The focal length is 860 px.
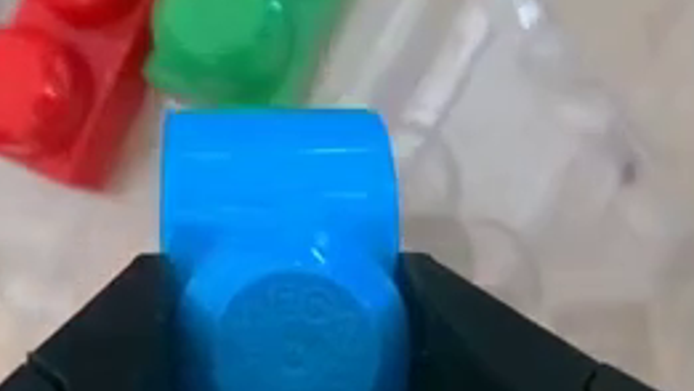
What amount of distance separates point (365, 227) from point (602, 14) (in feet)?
0.38

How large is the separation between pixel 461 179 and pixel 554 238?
0.076 ft

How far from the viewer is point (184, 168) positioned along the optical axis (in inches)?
4.29

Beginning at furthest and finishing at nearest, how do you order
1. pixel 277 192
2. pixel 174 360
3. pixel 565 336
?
pixel 565 336, pixel 277 192, pixel 174 360

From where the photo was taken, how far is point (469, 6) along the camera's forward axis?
202 millimetres

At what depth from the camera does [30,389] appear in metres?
0.07

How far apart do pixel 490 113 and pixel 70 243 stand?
103 millimetres

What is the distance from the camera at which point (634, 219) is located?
0.20m

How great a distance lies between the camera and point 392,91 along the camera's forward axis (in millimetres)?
202

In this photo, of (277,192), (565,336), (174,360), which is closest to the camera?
(174,360)

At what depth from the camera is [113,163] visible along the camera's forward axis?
0.649ft

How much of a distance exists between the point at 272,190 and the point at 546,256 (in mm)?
102

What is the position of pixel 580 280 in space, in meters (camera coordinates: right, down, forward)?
(0.049, 0.018, 0.196)

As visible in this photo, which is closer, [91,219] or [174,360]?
[174,360]

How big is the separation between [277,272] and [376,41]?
0.12 m

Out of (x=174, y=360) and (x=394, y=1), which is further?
(x=394, y=1)

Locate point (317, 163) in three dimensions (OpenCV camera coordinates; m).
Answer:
(-0.004, -0.004, 0.112)

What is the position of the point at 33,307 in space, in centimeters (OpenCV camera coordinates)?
(-7.6, 2.7, 20.2)

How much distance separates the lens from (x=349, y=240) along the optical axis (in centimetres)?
10.8

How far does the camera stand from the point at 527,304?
19.6 centimetres

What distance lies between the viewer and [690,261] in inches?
7.68

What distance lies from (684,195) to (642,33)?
0.119 feet
